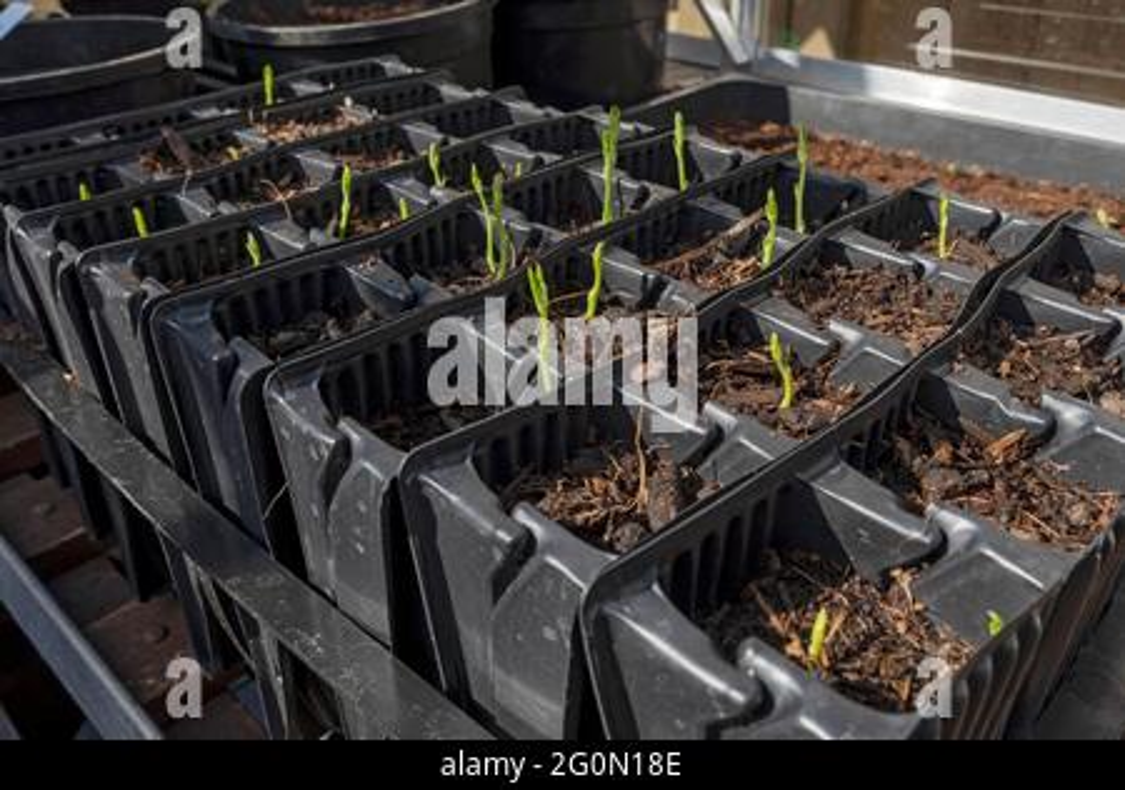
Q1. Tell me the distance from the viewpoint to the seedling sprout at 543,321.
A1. approximately 0.323 meters

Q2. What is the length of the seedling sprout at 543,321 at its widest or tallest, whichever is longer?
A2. approximately 0.028 meters

